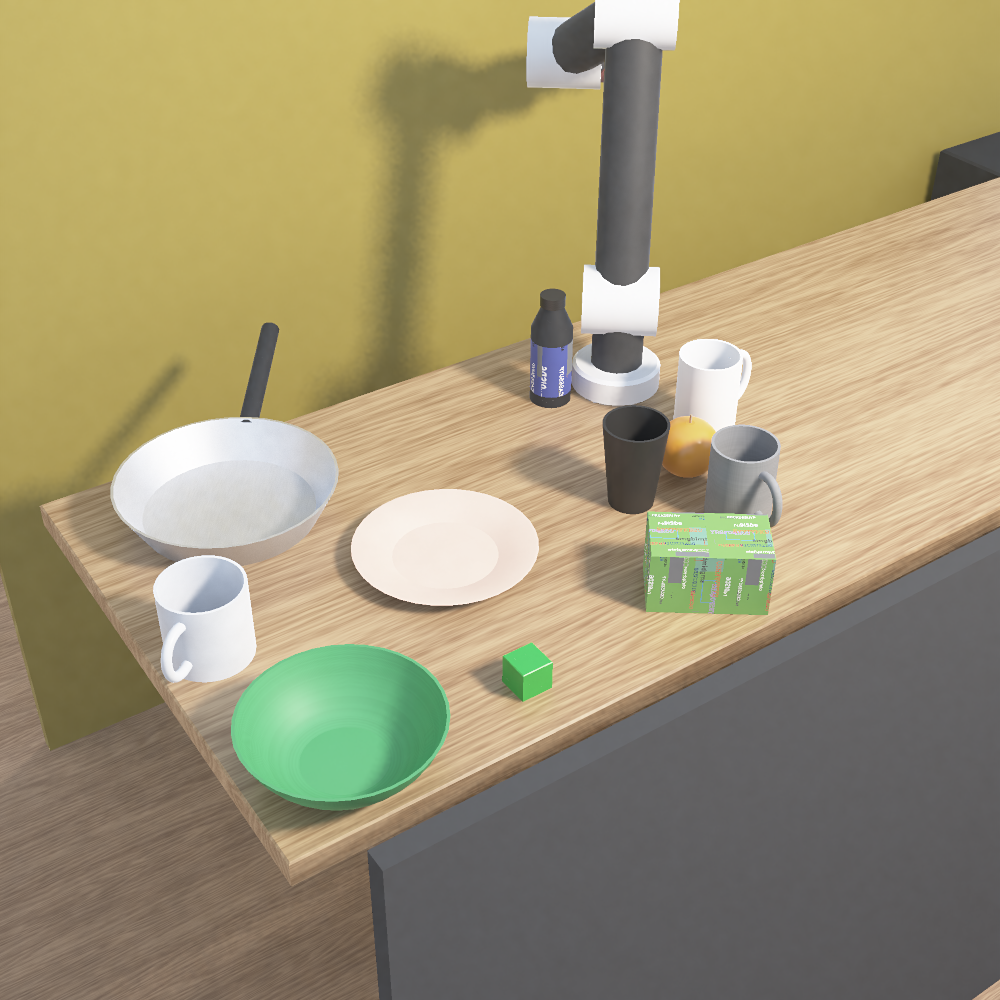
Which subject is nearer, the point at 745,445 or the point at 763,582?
the point at 763,582

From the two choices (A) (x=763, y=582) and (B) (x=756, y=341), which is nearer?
(A) (x=763, y=582)

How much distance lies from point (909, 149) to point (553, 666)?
1.56 meters

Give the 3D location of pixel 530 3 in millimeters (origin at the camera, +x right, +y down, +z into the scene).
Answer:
(41, -667, 1895)

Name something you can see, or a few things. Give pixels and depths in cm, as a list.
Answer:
- plate (444, 547): 147.3 cm

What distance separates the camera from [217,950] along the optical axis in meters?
1.80

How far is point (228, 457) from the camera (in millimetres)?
1599

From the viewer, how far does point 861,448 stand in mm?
1630

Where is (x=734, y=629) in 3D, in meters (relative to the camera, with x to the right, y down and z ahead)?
(0.229, 0.127, 1.378)

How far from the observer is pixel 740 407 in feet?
5.58

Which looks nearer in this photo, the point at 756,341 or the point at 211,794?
the point at 756,341

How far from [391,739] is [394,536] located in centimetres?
29.2

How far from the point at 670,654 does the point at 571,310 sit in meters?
0.99

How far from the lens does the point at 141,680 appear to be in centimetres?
210.4

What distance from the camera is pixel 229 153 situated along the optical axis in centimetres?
175.2

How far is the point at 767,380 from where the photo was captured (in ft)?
5.74

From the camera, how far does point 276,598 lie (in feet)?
4.64

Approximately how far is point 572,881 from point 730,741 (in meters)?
0.16
